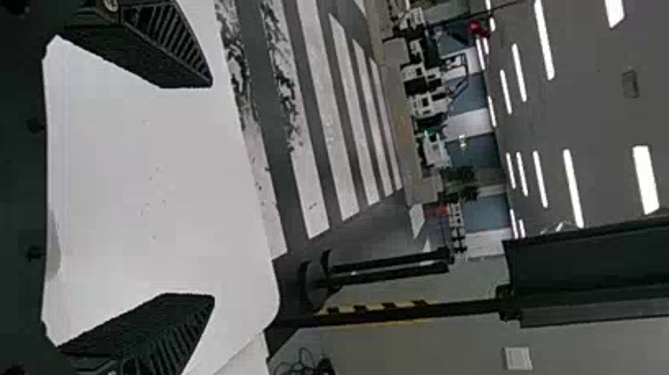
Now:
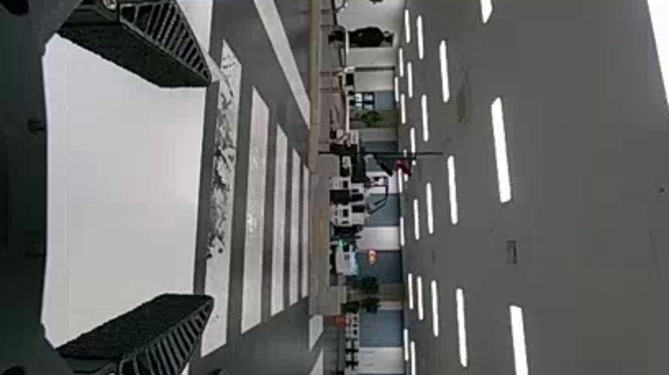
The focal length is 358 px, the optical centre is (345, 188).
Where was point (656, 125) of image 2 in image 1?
out of view
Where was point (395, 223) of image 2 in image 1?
[483, 105]
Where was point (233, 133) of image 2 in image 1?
[283, 25]
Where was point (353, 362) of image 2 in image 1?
[461, 248]
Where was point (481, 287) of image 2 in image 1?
[592, 139]
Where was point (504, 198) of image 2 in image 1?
[614, 21]
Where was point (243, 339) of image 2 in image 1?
[345, 226]
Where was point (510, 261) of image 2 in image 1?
[628, 96]
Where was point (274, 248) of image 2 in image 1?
[357, 142]
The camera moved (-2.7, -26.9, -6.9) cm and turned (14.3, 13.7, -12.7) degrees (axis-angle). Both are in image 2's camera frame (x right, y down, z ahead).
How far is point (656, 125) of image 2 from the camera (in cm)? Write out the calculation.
In image 1: out of view, so can't triangulate
Depth: about 199.4 cm
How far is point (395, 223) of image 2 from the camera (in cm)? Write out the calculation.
In image 1: (483, 105)
Lens distortion: small
Corrected for the turn = (483, 105) rotated by (-14.3, -13.7, 12.7) degrees = (394, 218)
Parallax in y = 218 - 223 = -5 px, too small to triangulate
Depth: about 1459.5 cm
